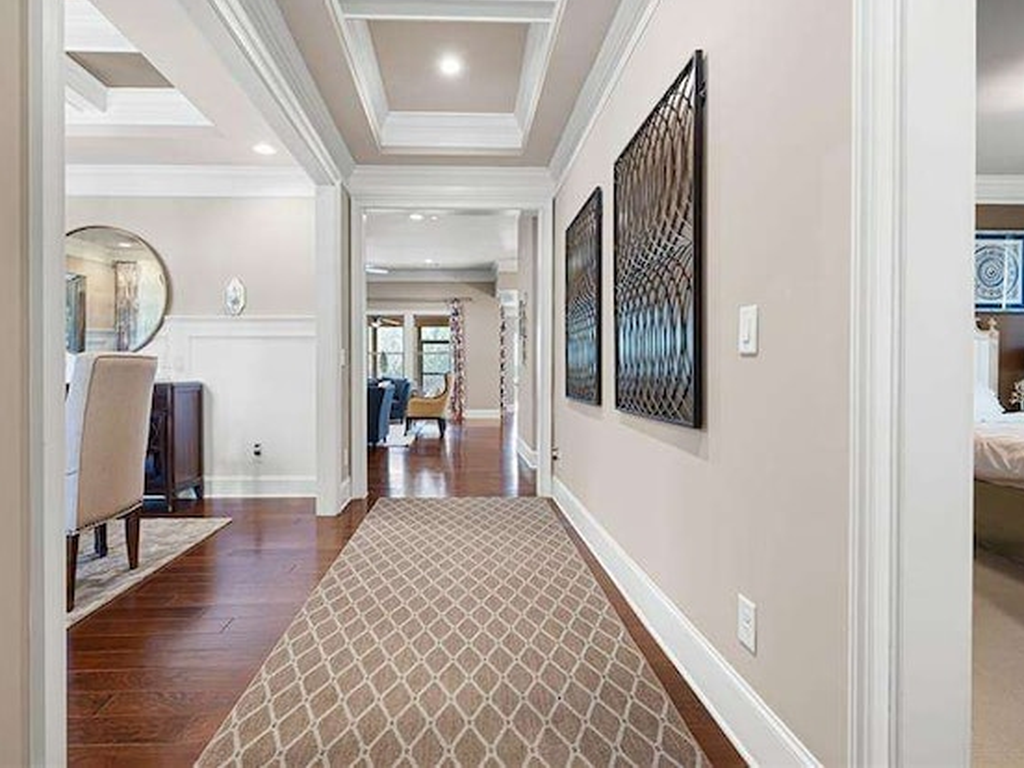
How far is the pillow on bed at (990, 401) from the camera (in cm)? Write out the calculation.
Edge pixels: (986, 386), (986, 421)
True size ≈ 23.5 cm
Size in the image = 421 − 386 = 35 px
Focal length ≈ 550 px
Depth = focal length × true size / size in the image = 550 × 23.5 / 35 = 369.3 cm
